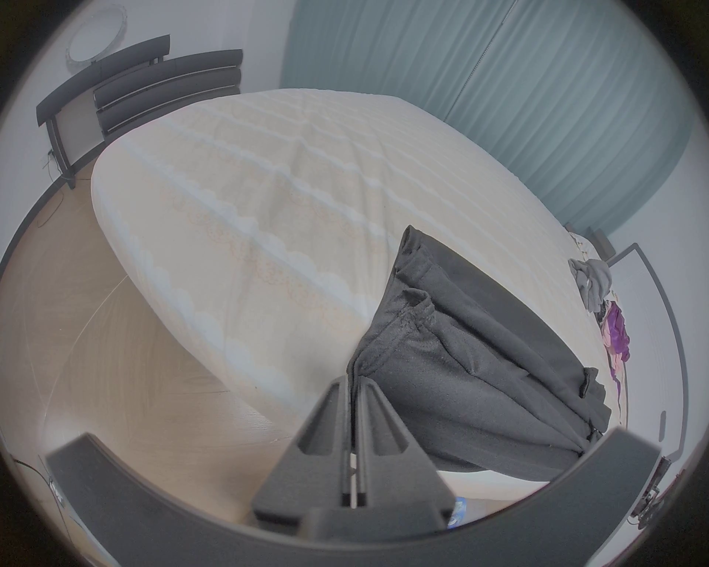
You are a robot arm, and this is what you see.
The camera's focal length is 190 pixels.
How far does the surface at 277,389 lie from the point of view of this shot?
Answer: 104 millimetres.
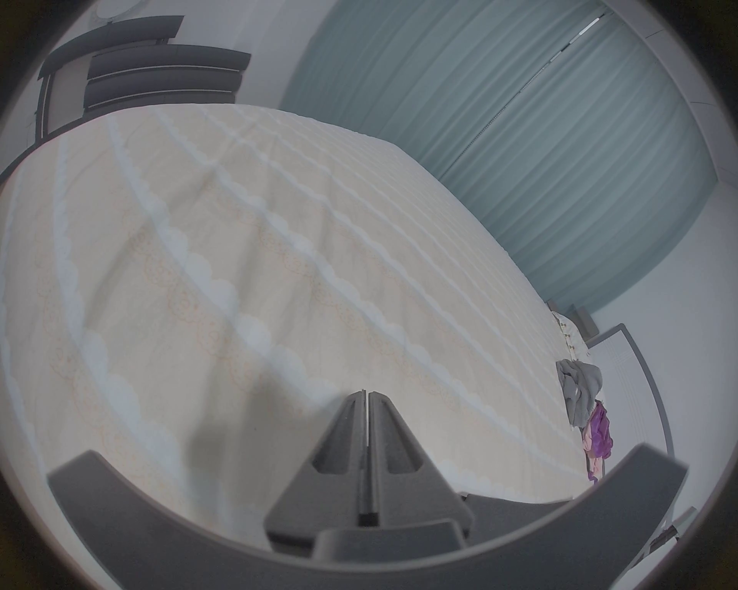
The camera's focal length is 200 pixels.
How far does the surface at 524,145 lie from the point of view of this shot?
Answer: 884 millimetres.
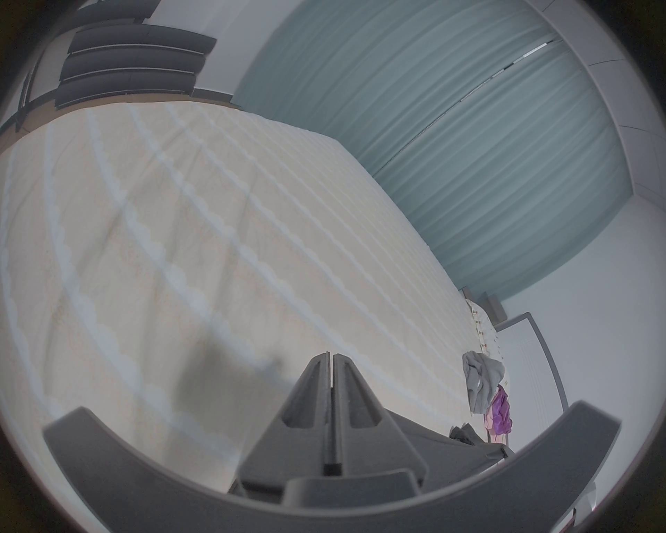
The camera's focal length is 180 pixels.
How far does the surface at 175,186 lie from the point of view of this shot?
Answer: 159 millimetres.
